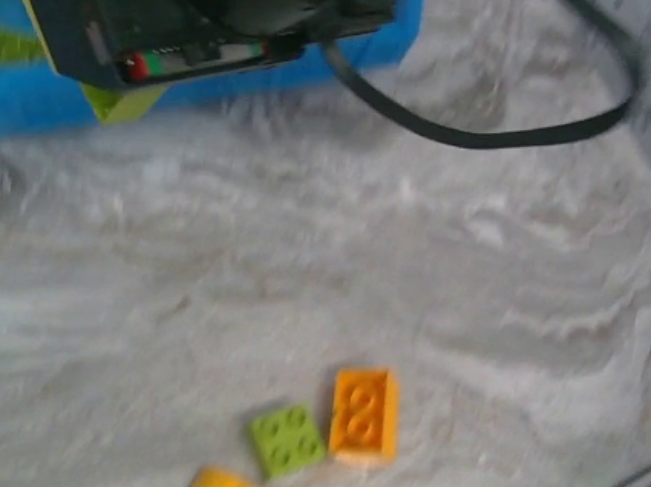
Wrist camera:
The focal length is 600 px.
**Question:** Considering only width, is the orange brick at (x=362, y=411) too wide to pass between fingers opened to 15 mm? True or false?
**Answer:** true

**Question:** Is the lime square brick at (x=285, y=437) narrow enough to fit between gripper fingers opened all the way to 20 mm? True or false?
**Answer:** false

**Question:** how far and which way, in camera directions (left/right, up/down, forward/back), is the lime square brick at (x=285, y=437) from the orange brick at (x=362, y=411)? Give it in millimeters. No need to be exact.
**Answer:** 40 left; 11 down; 18 back

